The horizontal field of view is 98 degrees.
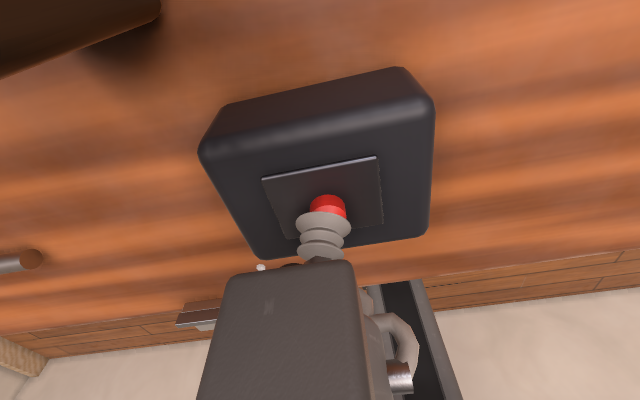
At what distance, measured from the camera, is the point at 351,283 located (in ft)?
0.20

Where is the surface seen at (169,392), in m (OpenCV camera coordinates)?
(-0.961, 1.230, 1.790)

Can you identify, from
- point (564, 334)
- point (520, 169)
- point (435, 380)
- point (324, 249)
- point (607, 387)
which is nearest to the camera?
point (324, 249)

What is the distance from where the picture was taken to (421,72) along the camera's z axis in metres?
0.14

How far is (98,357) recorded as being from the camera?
2081 mm

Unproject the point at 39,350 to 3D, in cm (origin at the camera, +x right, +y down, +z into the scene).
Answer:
(-205.9, 110.5, 205.6)

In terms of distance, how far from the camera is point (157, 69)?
5.42 inches

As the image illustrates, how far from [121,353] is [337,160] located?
2699mm

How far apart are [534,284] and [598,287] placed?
0.41m

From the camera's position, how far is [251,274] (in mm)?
68

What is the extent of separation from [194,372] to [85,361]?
94.1 cm

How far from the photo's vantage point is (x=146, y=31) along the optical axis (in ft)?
0.42

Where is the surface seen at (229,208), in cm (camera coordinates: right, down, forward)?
(-4.3, 0.4, 13.3)

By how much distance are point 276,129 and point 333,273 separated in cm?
6.8

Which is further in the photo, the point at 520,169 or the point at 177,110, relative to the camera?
the point at 520,169

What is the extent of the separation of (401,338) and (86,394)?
2729 millimetres

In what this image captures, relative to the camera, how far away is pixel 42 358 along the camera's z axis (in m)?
2.11

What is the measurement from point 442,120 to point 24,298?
393 mm

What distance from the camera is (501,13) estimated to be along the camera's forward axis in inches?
4.95

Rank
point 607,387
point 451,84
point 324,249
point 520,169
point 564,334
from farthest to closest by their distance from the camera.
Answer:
point 564,334
point 607,387
point 520,169
point 451,84
point 324,249

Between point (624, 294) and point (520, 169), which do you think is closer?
point (520, 169)

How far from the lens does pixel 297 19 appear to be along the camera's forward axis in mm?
125

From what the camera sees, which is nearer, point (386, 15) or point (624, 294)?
point (386, 15)
